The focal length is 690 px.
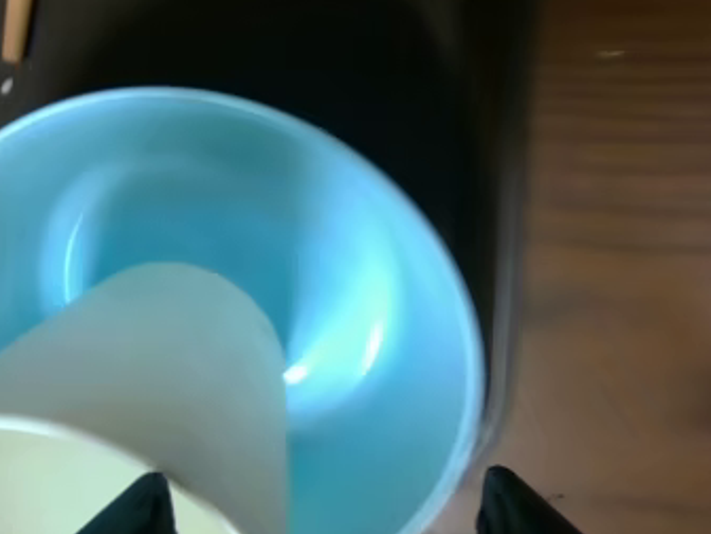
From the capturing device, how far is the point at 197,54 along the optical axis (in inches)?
6.32

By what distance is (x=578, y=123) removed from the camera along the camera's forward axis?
0.550ft

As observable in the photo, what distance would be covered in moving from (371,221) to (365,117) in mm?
25

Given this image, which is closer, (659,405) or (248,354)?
(248,354)

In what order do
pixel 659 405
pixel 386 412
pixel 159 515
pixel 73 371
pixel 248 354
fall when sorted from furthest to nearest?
pixel 659 405 → pixel 386 412 → pixel 248 354 → pixel 73 371 → pixel 159 515

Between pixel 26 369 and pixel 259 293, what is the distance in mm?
75

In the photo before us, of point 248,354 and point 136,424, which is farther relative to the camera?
point 248,354

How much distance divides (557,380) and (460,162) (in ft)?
0.223

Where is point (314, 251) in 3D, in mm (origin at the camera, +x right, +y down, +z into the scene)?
(-10, -4, 170)

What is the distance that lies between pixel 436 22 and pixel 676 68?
57mm

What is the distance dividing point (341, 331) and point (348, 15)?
0.077 m

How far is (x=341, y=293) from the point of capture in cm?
17.3

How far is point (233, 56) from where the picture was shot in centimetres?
16.1

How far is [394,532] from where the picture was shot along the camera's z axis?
0.151m

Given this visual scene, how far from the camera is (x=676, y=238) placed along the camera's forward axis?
178 millimetres

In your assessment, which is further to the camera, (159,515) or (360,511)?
(360,511)

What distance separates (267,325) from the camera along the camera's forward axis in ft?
0.574

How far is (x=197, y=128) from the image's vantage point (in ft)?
0.493

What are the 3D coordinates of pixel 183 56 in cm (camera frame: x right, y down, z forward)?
(-4.1, -5.0, 16.1)

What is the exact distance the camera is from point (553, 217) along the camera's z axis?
0.176m

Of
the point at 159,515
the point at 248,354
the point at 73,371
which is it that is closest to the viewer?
the point at 159,515

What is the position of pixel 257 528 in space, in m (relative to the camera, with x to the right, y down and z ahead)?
(-0.015, 0.040, 0.103)

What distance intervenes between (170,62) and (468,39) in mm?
70
